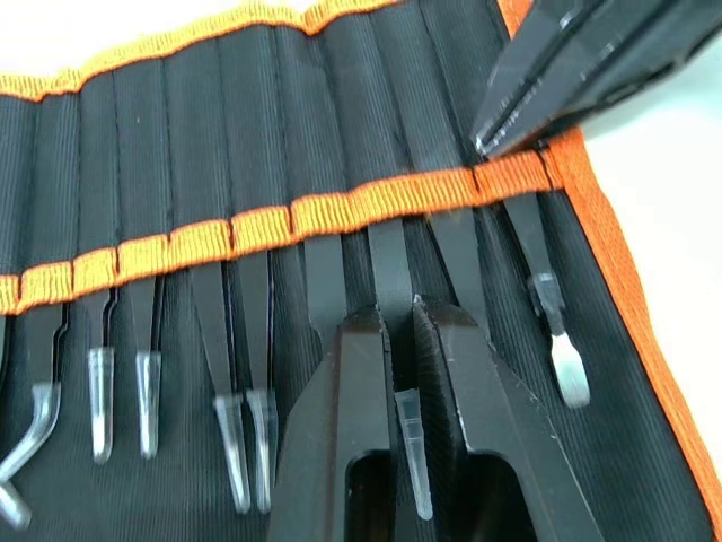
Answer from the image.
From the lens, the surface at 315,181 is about 4.5 in away.
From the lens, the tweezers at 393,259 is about 4.3 in away.
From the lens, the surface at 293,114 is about 4.9 in away.
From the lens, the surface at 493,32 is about 4.8 in away.
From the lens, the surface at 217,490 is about 4.0 in away.
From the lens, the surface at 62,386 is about 4.5 in away.
